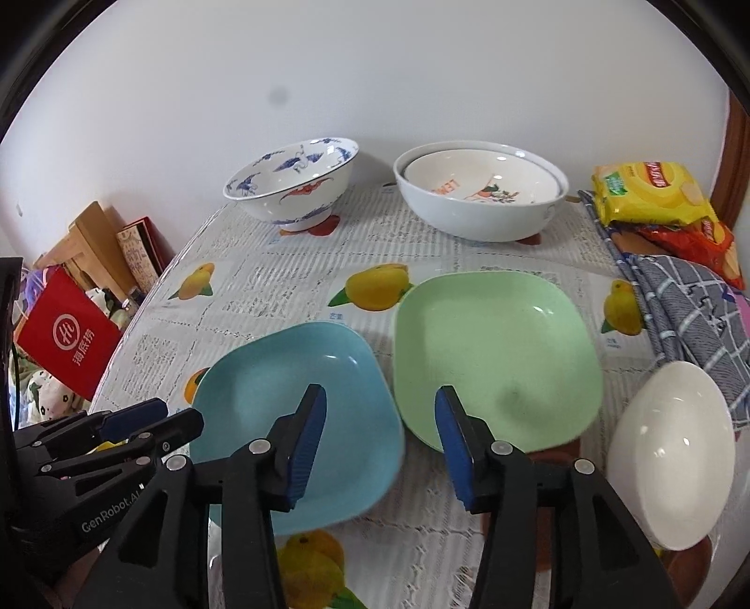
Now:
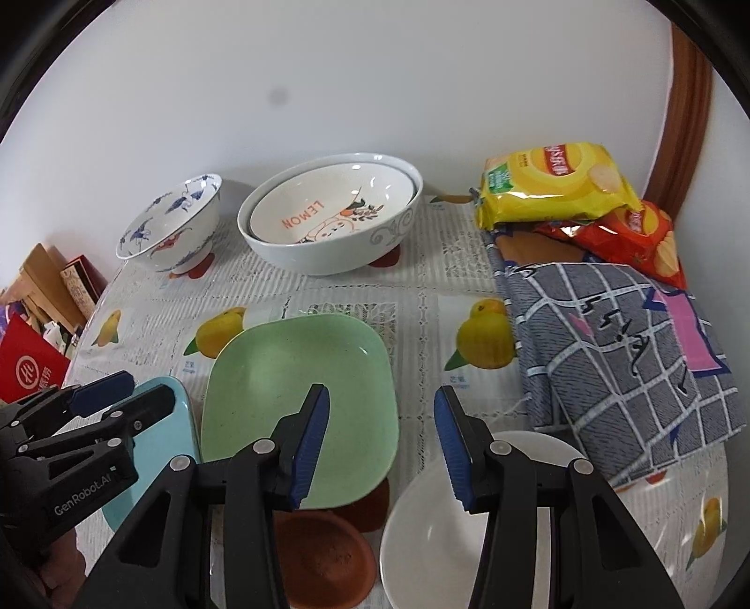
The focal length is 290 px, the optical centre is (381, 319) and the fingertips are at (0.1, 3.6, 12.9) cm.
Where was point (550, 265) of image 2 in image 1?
[663, 256]
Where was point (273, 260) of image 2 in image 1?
[438, 219]
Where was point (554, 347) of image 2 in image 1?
[683, 312]
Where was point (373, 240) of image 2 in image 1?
[546, 214]
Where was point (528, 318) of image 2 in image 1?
[660, 292]
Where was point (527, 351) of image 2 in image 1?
[659, 319]
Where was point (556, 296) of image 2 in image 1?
[675, 278]
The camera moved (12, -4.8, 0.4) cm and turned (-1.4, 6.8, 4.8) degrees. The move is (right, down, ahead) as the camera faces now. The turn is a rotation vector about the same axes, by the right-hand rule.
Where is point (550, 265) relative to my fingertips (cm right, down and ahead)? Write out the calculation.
Match in image 1: (663, 256)
Lens distortion: too large to triangulate
Estimated depth ≈ 21.2 cm
Right of the camera ≈ 14.3 cm
Down from the camera ≈ -4.6 cm
From the fingertips = (right, down, depth) − fingertips = (14.3, -4.6, 21.2) − (0.1, 3.6, 12.9) = (14.2, -8.2, 8.3) cm
Between the fingers? no
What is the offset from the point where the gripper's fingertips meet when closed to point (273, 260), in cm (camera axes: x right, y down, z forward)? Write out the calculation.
Match in image 1: (438, 219)
Lens distortion: too large to triangulate
Estimated depth ≈ 25.1 cm
Right of the camera ≈ -10.0 cm
Down from the camera ≈ -5.4 cm
From the fingertips = (right, down, depth) − fingertips = (-10.0, -5.4, 25.1) − (0.1, 3.6, 12.9) = (-10.1, -9.0, 12.2) cm
Between the fingers? no
